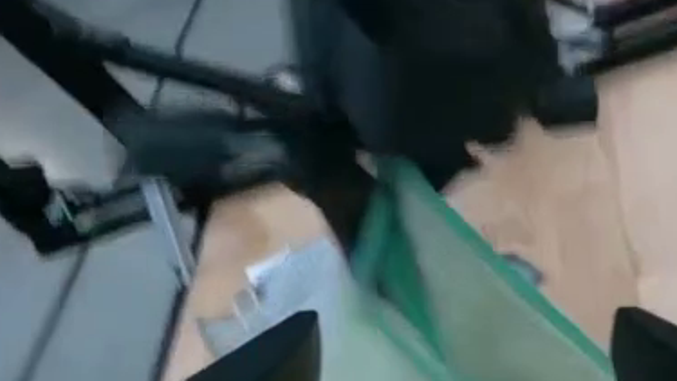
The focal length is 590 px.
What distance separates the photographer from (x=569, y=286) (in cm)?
38.8

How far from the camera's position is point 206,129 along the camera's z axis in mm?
190

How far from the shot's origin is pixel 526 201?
0.45m

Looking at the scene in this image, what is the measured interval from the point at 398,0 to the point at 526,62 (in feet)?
0.14

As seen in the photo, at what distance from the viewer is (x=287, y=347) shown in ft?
0.29

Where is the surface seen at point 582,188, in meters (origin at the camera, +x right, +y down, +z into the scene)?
(0.187, -0.002, 0.431)

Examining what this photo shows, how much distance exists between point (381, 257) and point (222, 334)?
331mm

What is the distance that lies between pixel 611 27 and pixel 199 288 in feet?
1.51

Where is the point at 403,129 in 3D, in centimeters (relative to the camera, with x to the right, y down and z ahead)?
(2.1, -1.9, 18.8)

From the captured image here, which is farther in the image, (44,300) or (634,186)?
(44,300)

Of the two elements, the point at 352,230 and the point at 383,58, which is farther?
the point at 352,230

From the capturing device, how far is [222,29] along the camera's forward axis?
303.5 centimetres

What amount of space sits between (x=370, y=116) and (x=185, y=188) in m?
0.51

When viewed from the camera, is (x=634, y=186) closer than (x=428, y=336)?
No

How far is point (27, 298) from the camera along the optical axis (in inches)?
101.08

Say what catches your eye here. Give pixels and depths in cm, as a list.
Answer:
- towel [500,347]: 21.0 cm

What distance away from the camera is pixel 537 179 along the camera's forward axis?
0.46m

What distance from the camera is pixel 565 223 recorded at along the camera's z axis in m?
0.42
